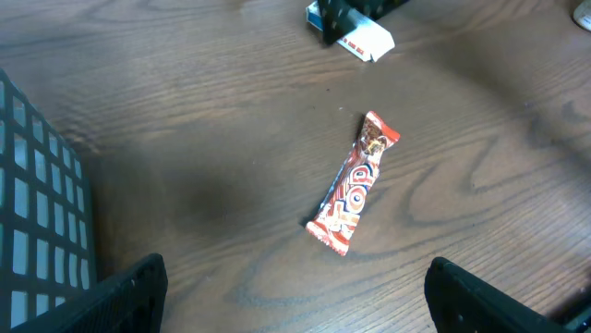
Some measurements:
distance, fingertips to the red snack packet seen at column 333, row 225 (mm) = 251
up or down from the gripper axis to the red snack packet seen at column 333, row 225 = down
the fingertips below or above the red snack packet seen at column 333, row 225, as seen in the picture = below
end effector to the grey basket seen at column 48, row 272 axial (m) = 0.076
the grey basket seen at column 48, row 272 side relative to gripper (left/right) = left
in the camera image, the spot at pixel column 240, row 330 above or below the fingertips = below
